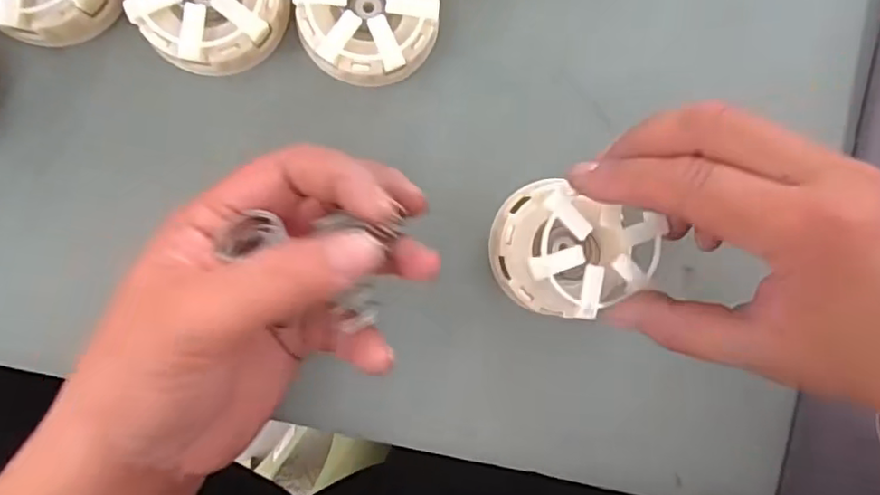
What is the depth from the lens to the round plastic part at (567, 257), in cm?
26.3
